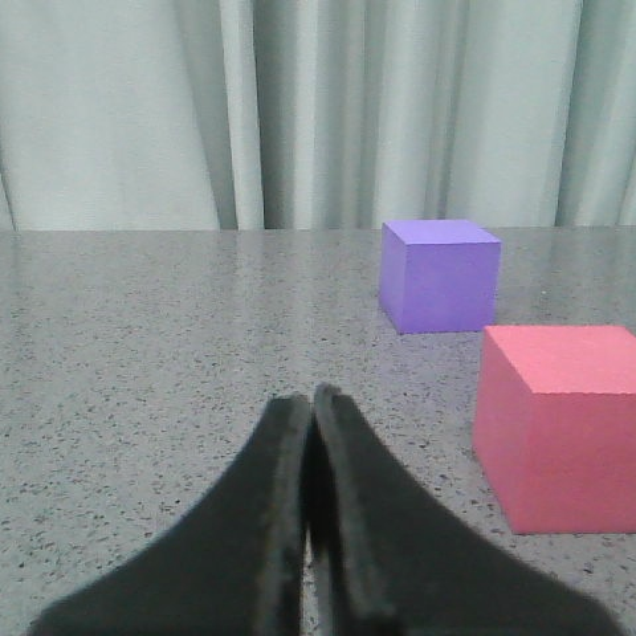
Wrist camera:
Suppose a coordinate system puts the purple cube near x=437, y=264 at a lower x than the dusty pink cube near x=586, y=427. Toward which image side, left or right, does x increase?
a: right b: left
a
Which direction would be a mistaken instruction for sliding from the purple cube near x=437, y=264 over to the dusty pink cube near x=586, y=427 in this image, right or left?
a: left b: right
a
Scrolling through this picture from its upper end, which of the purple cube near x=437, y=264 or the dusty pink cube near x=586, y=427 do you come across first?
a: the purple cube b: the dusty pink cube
a
